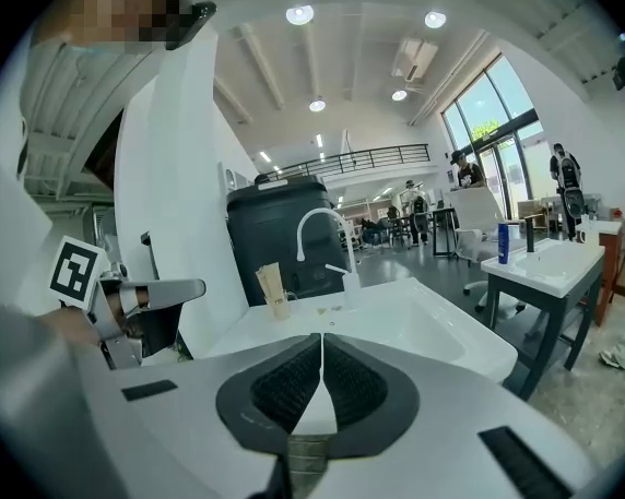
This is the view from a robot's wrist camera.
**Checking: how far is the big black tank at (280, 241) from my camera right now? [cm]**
76.2 centimetres

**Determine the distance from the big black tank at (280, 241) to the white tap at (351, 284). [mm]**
393 millimetres

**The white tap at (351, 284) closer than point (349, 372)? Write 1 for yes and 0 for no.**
0

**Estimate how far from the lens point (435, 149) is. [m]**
4.462 metres

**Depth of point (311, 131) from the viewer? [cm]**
504.0 centimetres

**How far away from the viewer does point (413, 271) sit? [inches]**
81.3 inches

